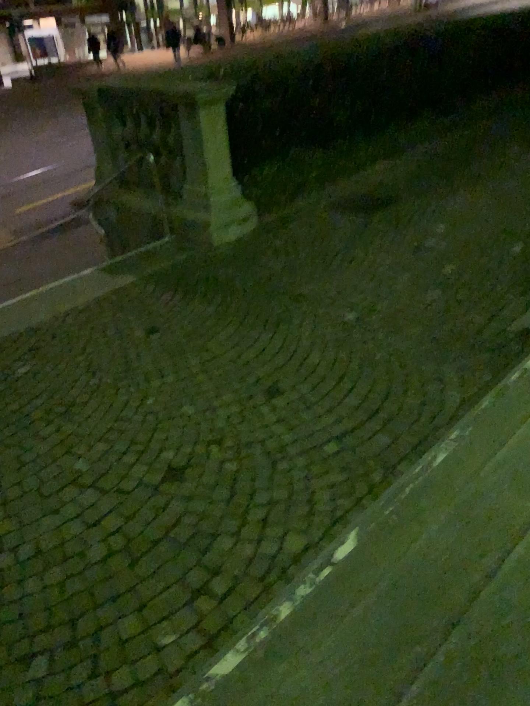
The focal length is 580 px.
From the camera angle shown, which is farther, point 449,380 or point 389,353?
point 389,353

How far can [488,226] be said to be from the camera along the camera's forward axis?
16.3 ft

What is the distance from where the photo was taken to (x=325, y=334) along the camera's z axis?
13.5ft

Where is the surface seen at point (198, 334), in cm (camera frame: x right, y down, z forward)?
(-49, -9, 436)

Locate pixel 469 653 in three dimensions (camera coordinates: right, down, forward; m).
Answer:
(0.58, 0.87, 1.64)

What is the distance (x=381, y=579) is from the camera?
2102 mm

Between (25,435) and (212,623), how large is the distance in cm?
186

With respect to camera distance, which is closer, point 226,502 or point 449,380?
point 226,502

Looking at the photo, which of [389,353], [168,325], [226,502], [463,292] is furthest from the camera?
[168,325]

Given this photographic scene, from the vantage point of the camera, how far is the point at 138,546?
2.65 metres

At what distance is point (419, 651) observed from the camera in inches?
68.9

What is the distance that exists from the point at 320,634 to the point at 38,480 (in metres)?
1.80

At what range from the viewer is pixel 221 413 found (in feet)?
11.3

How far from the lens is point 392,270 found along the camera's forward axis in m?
4.59

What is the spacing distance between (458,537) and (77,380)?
2.75 m

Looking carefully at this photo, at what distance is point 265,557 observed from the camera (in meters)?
2.49

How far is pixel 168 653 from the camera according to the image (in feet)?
7.00

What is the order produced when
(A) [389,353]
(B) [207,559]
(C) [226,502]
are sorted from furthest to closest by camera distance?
1. (A) [389,353]
2. (C) [226,502]
3. (B) [207,559]

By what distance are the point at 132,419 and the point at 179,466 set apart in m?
0.57

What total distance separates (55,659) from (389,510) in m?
1.45

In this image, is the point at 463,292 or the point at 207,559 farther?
the point at 463,292

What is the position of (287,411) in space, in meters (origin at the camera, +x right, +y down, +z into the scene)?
(0.13, 0.38, 3.37)

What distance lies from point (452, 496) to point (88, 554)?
5.32 ft
